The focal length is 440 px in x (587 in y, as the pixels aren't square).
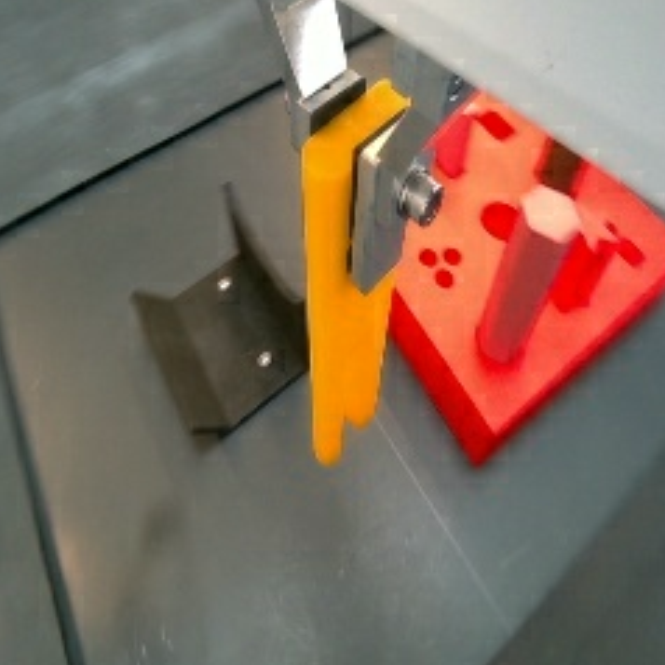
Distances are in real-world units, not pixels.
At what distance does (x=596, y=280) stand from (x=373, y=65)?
14.34 inches

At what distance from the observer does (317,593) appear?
304mm

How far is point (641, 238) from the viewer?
1.226ft

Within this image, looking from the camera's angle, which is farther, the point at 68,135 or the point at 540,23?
the point at 68,135

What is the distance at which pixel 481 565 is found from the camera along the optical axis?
0.312 meters

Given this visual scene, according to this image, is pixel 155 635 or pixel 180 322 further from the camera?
pixel 180 322

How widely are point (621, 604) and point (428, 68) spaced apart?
287mm

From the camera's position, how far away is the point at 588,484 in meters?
0.336

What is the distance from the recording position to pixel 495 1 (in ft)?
0.222

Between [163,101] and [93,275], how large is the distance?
178 mm

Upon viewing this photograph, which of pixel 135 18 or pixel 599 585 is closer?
pixel 599 585

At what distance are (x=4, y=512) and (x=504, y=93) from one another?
37.4cm

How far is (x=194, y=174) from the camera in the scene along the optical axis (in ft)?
1.590

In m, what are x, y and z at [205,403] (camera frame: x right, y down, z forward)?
(-0.101, 0.042, 0.344)

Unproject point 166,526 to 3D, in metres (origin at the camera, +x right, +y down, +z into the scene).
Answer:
(-0.124, 0.109, 0.323)

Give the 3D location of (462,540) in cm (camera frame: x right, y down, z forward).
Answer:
(9.4, 11.3, 31.9)

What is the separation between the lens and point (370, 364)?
0.199 m

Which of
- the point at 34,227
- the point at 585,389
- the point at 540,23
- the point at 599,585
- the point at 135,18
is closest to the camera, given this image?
the point at 540,23

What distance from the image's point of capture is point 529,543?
318mm

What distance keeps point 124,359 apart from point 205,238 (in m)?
0.121

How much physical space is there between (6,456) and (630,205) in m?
0.542

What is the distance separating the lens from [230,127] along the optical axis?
0.519 meters

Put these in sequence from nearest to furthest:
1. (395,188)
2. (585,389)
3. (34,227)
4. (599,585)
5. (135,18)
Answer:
1. (395,188)
2. (599,585)
3. (585,389)
4. (34,227)
5. (135,18)
